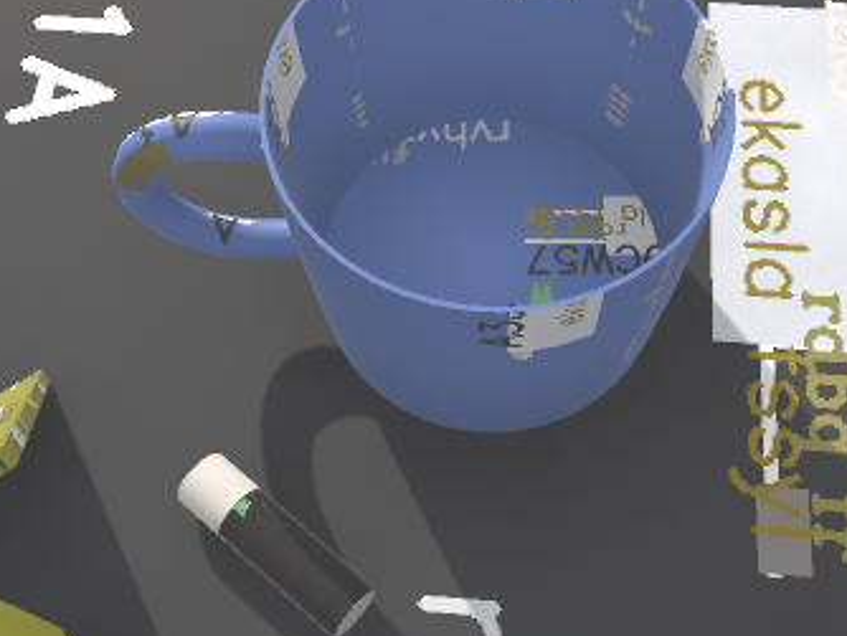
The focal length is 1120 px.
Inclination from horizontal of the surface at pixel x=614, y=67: 88 deg
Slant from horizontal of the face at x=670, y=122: 88 deg
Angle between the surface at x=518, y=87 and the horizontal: 87 deg
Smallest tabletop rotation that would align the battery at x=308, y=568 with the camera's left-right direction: 41 deg
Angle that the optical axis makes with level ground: 66 deg
